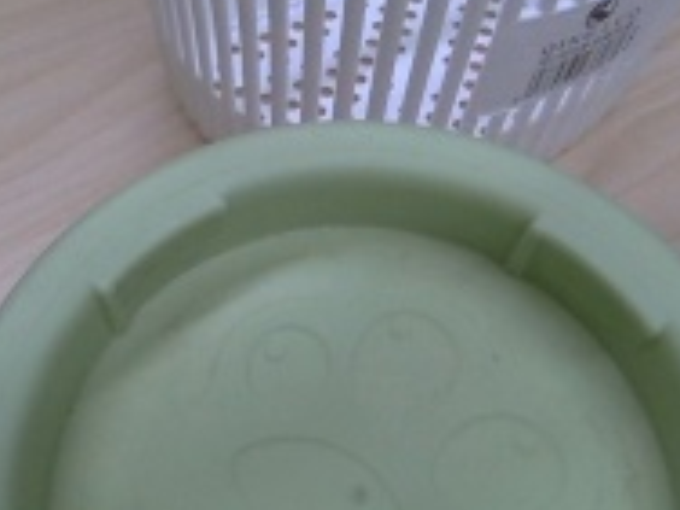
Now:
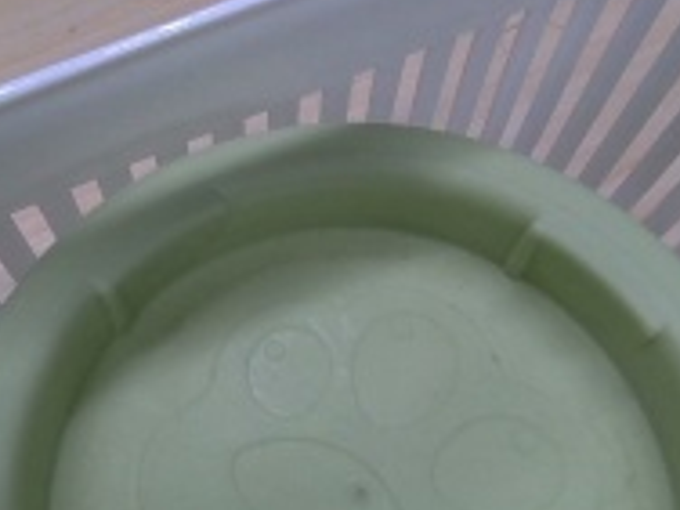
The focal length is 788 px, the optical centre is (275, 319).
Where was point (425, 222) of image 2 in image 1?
moved
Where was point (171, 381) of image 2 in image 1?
moved
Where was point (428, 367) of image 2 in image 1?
moved
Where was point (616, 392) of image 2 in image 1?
moved
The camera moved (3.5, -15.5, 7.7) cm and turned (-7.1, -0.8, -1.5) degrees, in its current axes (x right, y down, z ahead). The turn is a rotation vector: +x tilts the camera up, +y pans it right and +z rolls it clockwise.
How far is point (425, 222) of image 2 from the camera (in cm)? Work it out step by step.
In image 1: it moved, so can't triangulate
Depth ≈ 7.9 cm
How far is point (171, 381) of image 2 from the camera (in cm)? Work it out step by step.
In image 1: it moved, so can't triangulate
Depth ≈ 7.5 cm
